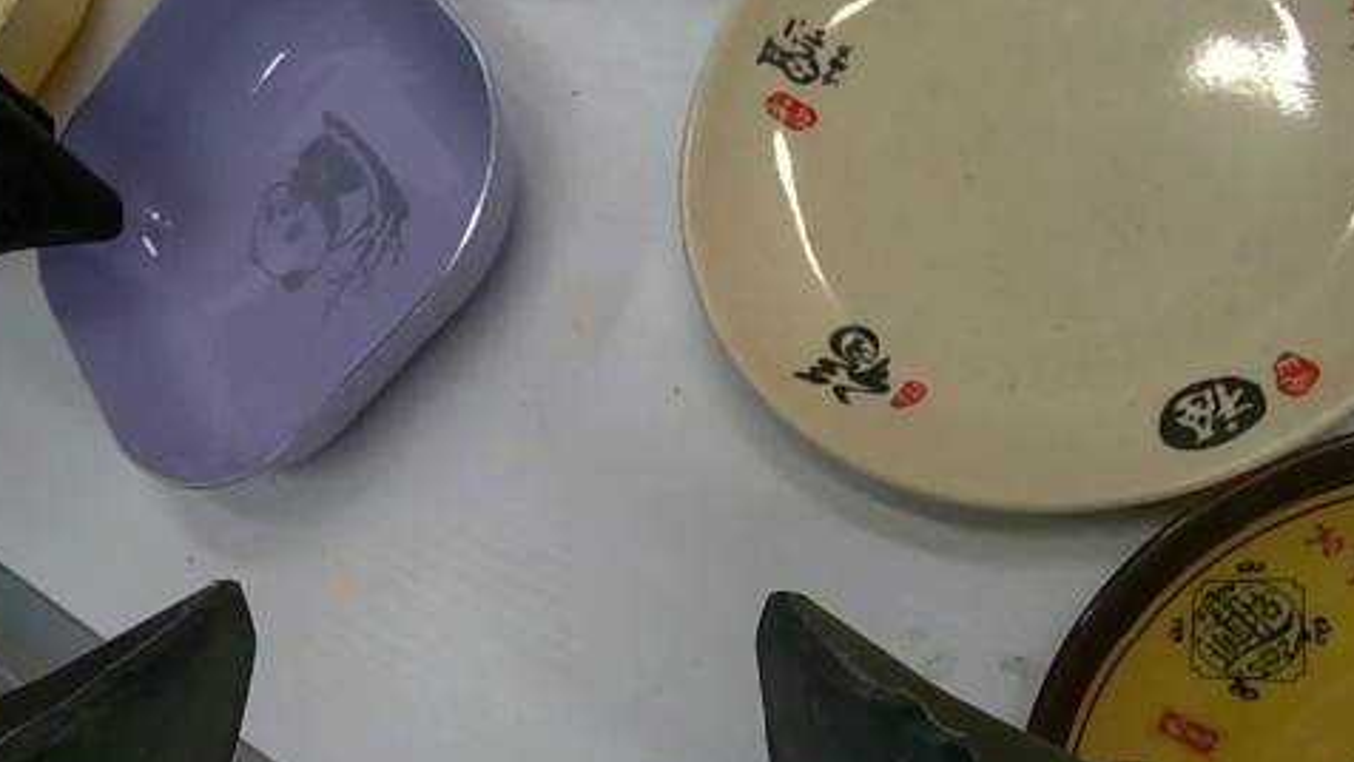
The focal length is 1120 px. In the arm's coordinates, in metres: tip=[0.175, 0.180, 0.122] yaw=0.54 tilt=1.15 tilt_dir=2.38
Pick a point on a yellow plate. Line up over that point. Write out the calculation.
Yellow plate: at (1261, 672)
Spot straight below the gripper: (767, 651)
Error right in the picture ≈ 0.091 m
Error up in the picture ≈ -0.006 m
Picture right, in the arm's axes = (cos(yaw), sin(yaw)) = (cos(0.54), sin(0.54)) = (0.858, 0.514)
Picture up, in the arm's axes = (-sin(yaw), cos(yaw)) = (-0.514, 0.858)
Move = error right × picture right + error up × picture up = 0.091 × (0.858, 0.514) + (-0.006) × (-0.514, 0.858) = (0.081, 0.042) m
Goal = tip + move = (0.175, 0.180) + (0.081, 0.042) = (0.256, 0.222) m
Distance to move = √(0.081² + 0.042²) = 0.091 m
Lined up before the move (within 0.02 m)? 0.091 ≥ 0.02, so no
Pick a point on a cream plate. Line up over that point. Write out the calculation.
Cream plate: at (1070, 174)
Spot straight below the gripper: (767, 651)
Error right in the picture ≈ 0.068 m
Error up in the picture ≈ 0.093 m
Picture right, in the arm's axes = (cos(yaw), sin(yaw)) = (cos(0.54), sin(0.54)) = (0.858, 0.514)
Picture up, in the arm's axes = (-sin(yaw), cos(yaw)) = (-0.514, 0.858)
Move = error right × picture right + error up × picture up = 0.068 × (0.858, 0.514) + 0.093 × (-0.514, 0.858) = (0.011, 0.115) m
Goal = tip + move = (0.175, 0.180) + (0.011, 0.115) = (0.186, 0.295) m
Distance to move = √(0.011² + 0.115²) = 0.116 m
Lined up before the move (within 0.02 m)? 0.116 ≥ 0.02, so no
